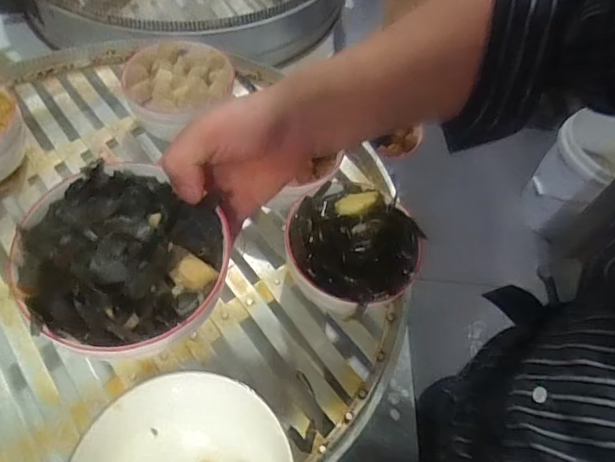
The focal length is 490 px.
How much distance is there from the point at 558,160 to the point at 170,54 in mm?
1390

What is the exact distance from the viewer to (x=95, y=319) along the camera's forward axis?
0.887 feet

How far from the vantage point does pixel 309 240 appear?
44.0 cm

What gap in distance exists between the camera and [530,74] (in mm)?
350

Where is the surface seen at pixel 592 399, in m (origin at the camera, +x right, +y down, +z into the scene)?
(0.177, 0.105, 0.317)

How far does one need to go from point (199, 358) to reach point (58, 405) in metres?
0.126

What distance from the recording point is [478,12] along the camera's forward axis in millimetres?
347

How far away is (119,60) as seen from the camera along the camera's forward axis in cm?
67.9

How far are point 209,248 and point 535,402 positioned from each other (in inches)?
10.32

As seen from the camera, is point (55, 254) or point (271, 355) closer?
point (55, 254)

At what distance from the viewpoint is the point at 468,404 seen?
0.460 metres

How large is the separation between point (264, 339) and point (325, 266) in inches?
4.16

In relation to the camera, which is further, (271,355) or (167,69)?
(167,69)

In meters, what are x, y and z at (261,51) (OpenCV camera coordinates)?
(-0.078, -0.300, 0.812)

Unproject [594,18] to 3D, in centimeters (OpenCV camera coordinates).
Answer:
(17.8, -13.3, 31.5)

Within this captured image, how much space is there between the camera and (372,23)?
1118 millimetres

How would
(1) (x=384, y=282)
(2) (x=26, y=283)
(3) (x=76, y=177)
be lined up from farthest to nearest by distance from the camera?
(1) (x=384, y=282), (3) (x=76, y=177), (2) (x=26, y=283)

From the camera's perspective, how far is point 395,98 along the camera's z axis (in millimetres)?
362

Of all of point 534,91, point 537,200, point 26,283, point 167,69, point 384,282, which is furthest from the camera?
point 537,200

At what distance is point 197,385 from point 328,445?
0.522ft

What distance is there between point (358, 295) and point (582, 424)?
0.181 meters

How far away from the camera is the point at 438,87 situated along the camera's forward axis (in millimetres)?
364

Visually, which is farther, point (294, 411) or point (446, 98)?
point (294, 411)
